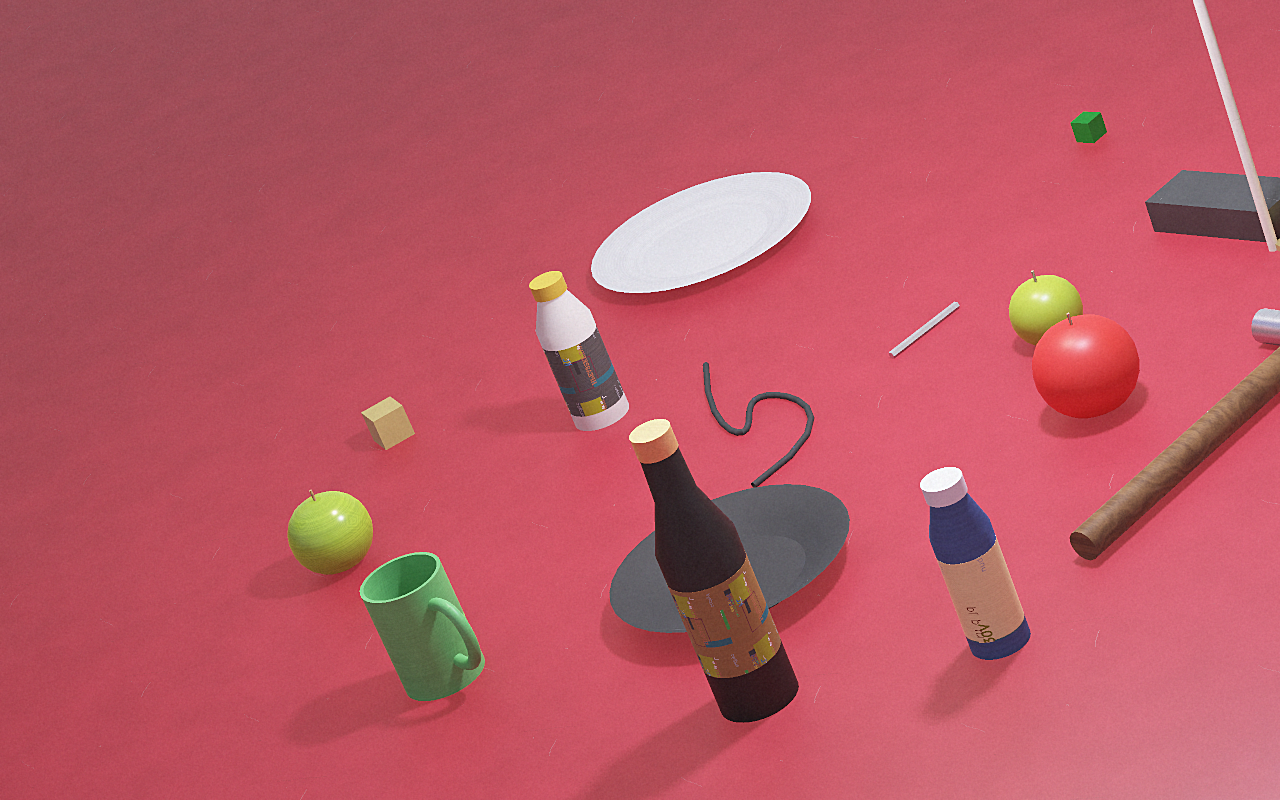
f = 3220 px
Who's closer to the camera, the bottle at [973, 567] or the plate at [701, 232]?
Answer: bottle
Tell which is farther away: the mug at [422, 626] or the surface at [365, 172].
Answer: surface at [365, 172]
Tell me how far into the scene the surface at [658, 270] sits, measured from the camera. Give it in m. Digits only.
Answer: 3.02
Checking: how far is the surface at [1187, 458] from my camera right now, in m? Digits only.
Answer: 2.36
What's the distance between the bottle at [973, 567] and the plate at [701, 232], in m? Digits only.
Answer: 0.90
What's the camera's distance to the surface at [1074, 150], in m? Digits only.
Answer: 2.93
